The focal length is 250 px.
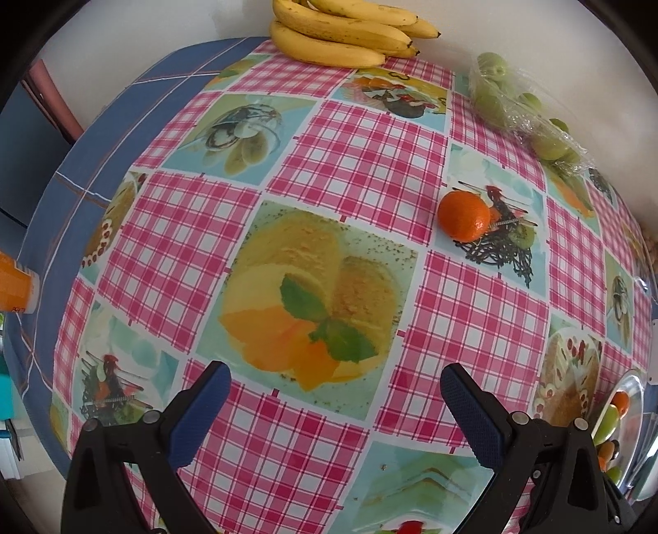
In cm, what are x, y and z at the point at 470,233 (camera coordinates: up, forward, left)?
(3.6, 14.3, -8.9)

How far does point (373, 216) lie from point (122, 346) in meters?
0.21

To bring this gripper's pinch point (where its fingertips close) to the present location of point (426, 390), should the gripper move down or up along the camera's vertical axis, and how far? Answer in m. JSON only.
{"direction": "down", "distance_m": 0.028}

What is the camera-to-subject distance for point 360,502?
0.12 metres

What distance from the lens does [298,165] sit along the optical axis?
0.17 meters

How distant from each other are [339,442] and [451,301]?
114 mm

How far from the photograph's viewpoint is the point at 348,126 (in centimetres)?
18.7

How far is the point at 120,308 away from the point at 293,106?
0.23 metres

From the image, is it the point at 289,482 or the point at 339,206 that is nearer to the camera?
the point at 289,482

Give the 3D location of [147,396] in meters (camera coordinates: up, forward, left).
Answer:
(-0.076, 0.130, 0.131)

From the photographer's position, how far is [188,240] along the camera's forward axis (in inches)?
6.27

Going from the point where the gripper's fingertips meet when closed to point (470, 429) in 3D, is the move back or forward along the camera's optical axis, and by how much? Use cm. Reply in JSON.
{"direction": "back", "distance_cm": 5.5}

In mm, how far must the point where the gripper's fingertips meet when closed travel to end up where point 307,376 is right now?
24

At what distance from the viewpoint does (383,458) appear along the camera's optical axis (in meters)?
0.13

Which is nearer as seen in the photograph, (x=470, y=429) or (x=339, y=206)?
(x=470, y=429)

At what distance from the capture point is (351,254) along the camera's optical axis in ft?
0.52

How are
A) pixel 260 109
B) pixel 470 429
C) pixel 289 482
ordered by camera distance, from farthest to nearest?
pixel 260 109, pixel 289 482, pixel 470 429

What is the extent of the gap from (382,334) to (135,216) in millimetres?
221

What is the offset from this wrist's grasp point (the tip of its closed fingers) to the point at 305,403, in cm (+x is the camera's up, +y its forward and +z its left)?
(-3.2, 0.6, 1.6)

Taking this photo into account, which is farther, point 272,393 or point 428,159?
point 428,159

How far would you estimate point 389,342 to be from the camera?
147 mm

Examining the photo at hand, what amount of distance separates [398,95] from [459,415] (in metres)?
0.29

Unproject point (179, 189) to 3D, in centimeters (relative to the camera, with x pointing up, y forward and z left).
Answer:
(8.2, 16.9, 12.7)

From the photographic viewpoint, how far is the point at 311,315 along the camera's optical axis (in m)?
0.15

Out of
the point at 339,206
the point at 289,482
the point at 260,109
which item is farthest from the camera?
the point at 260,109

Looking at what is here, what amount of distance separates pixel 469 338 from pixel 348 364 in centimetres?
8.2

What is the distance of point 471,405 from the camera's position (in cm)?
7.8
